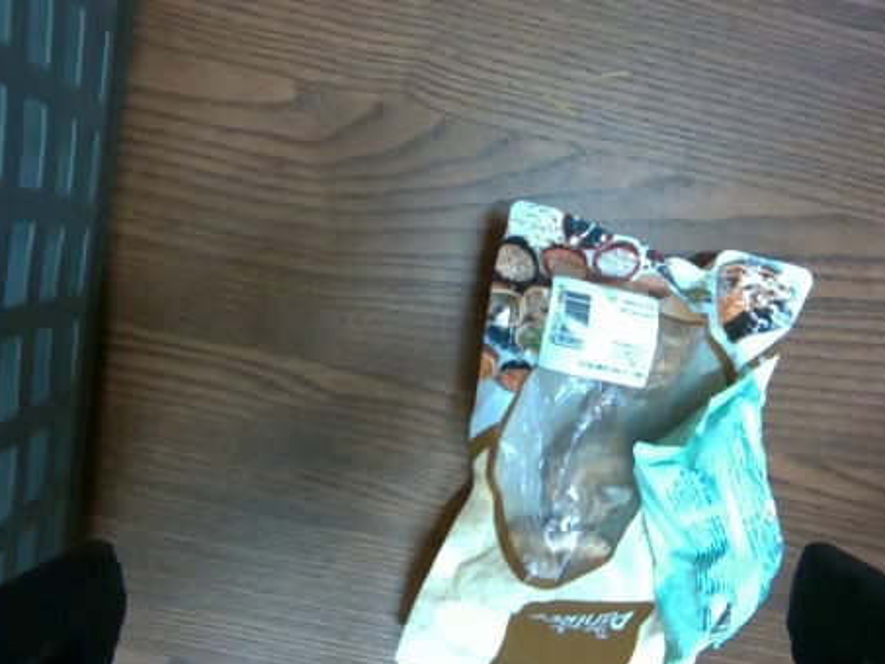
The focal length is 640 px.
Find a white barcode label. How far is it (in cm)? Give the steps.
Location: (598, 342)
Edge pixels: (547, 320), (655, 345)
Span in the image = sqrt((655 - 547)**2 + (345 - 320)**2) = 111 px
Real span ~ 5.0 cm
Depth = focal length * real span / span in the image = 640 * 5.0 / 111 = 28.8 cm
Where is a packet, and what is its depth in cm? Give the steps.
Location: (608, 563)
Edge pixels: (470, 434), (775, 511)
Span in the image = sqrt((775 - 470)**2 + (511 - 434)**2) = 315 px
Real span ~ 14.2 cm
Depth = focal length * real span / span in the image = 640 * 14.2 / 315 = 28.9 cm
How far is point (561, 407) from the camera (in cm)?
28.0
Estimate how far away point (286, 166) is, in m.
0.287
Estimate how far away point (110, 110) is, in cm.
26.7
